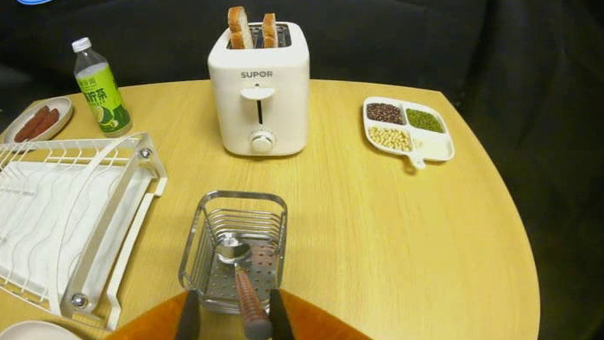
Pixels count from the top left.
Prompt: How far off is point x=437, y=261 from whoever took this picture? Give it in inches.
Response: 11.4 inches from the camera.

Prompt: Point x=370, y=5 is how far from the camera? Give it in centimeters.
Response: Estimated at 54.4 centimeters.

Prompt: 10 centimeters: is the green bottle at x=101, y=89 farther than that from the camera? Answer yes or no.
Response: Yes

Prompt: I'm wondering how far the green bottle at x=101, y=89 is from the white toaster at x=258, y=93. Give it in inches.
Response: approx 10.7 inches

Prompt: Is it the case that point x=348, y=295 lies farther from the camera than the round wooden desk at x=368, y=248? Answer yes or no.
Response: No

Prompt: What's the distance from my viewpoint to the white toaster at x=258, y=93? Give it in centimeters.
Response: About 30.8 centimeters from the camera.

